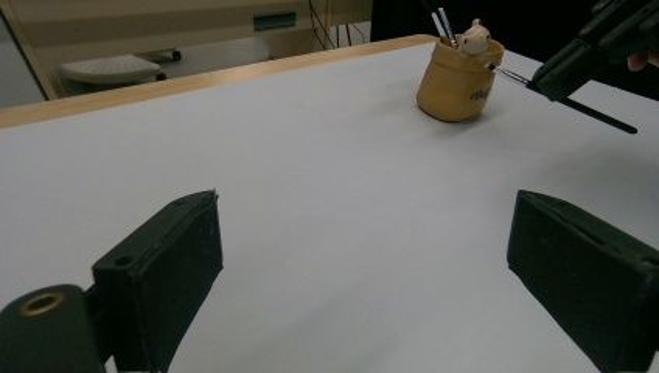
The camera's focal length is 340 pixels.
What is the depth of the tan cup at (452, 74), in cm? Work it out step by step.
True span ≈ 7.3 cm
Opposite edges: (427, 65), (490, 88)
Span in the image = √((490 − 427)² + (88 − 65)²) = 67 px
Depth = focal length × true span / span in the image = 340 × 7.3 / 67 = 37.0 cm
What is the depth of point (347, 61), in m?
0.517
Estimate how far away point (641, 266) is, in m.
0.061
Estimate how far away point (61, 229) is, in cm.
23.4
